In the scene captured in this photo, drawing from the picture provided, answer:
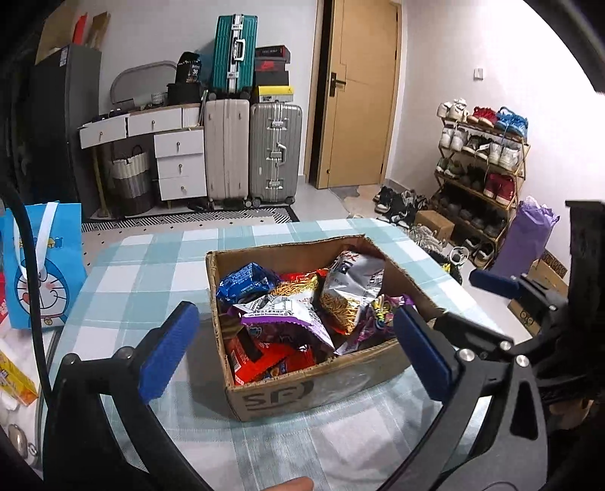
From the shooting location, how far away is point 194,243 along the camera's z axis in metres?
0.544

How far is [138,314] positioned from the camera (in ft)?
1.099

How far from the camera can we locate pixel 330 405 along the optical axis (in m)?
0.245

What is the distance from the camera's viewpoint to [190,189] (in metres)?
1.929

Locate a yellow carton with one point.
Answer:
(15, 378)

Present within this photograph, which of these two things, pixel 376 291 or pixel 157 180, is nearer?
pixel 376 291

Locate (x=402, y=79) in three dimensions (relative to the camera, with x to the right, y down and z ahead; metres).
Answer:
(1.392, -2.062, 2.288)

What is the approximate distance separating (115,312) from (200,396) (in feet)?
0.782

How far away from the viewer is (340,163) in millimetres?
2648

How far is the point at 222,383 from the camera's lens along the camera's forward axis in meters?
0.261

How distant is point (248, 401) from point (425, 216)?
198.1 cm

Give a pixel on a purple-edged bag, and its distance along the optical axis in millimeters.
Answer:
[284,317], 212 millimeters

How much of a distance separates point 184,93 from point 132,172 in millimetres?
834

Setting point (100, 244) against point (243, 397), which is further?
point (100, 244)

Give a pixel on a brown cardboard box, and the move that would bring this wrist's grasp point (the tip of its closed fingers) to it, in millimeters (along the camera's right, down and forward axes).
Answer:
(303, 389), offset (7, 103, 48)

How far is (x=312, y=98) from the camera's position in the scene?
2.234 meters

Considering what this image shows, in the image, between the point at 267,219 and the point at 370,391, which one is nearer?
the point at 370,391

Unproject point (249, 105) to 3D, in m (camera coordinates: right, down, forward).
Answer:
(-0.380, -1.087, 1.682)

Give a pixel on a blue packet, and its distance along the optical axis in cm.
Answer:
(246, 283), 28.2 cm

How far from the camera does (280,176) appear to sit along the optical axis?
205.7 cm

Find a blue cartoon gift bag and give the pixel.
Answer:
(42, 264)

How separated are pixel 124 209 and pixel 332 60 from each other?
2.618m
